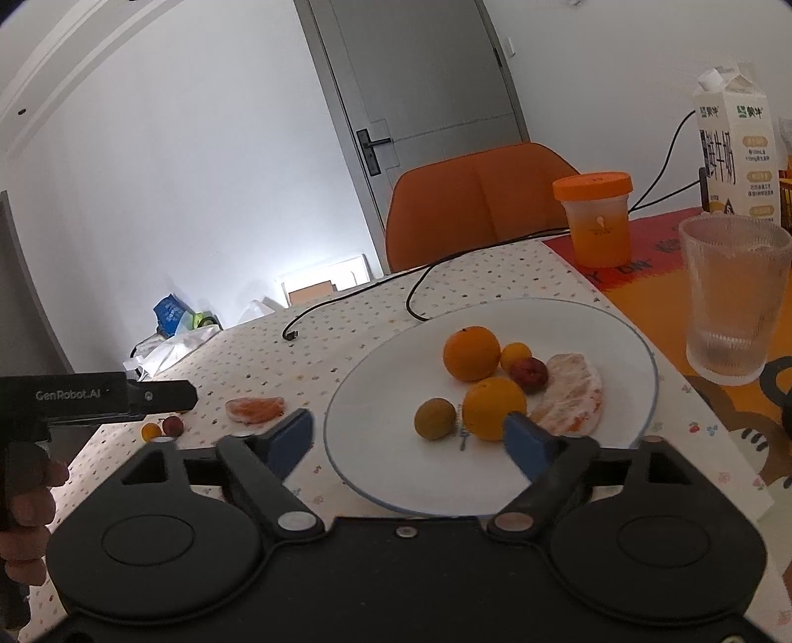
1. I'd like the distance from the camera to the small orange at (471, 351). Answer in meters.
About 0.266 meters
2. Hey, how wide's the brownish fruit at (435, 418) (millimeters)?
About 27 millimeters
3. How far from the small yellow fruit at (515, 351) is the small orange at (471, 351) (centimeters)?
About 3.2 centimeters
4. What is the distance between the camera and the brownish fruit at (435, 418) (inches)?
About 8.9 inches
